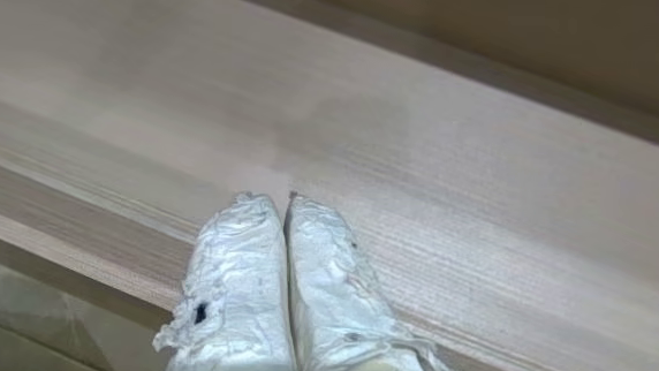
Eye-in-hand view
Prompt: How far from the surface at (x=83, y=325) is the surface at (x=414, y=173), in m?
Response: Roughly 0.339 m

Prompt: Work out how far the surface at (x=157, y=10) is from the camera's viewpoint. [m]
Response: Roughly 0.401 m

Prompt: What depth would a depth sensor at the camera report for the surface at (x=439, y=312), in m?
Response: Roughly 0.369 m

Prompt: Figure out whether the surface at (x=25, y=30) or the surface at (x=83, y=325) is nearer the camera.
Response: The surface at (x=25, y=30)

